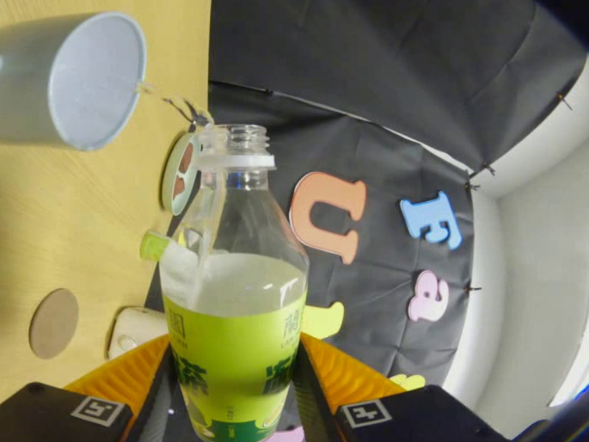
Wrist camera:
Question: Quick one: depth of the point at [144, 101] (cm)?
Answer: 31.0cm

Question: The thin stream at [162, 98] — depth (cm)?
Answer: 38.2cm

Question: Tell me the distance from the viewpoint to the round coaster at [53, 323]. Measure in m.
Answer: 0.211m

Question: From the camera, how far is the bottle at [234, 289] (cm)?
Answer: 8.6cm

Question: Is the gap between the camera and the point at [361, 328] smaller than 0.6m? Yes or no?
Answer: no

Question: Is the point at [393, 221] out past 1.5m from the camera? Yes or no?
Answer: no

